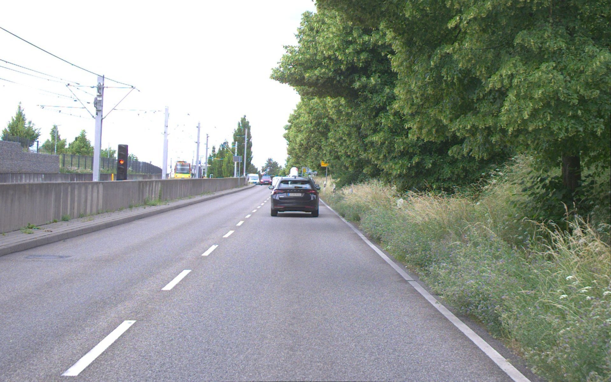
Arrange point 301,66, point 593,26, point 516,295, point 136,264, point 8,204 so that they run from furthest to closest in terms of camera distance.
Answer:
point 301,66, point 8,204, point 136,264, point 593,26, point 516,295

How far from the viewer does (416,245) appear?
1888 centimetres

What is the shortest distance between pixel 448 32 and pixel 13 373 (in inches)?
400

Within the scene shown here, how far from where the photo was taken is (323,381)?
26.7 ft

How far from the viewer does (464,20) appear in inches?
646

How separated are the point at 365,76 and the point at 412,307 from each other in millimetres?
17813

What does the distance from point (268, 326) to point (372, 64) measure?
1931cm

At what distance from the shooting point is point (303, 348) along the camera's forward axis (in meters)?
9.67

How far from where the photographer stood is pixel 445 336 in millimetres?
10635

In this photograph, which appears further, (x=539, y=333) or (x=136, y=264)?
(x=136, y=264)

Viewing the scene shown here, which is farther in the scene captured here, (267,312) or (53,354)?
(267,312)

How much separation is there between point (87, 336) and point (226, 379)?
8.12ft

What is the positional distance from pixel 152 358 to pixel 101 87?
162ft

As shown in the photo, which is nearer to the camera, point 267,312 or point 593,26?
point 267,312

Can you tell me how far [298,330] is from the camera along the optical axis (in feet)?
35.8

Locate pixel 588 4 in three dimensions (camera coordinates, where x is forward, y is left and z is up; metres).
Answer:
(14.91, -3.89, 2.48)

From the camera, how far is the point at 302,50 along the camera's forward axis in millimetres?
30767

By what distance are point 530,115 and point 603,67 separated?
1.06 m

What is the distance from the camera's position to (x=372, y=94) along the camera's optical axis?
98.8 ft

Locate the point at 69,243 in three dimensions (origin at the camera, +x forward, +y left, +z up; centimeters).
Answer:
(2341, 502, -120)

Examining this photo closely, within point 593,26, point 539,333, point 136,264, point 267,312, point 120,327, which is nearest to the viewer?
point 539,333

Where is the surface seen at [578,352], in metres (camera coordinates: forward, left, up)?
(6.99, -1.76, -1.06)

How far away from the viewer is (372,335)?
1053cm
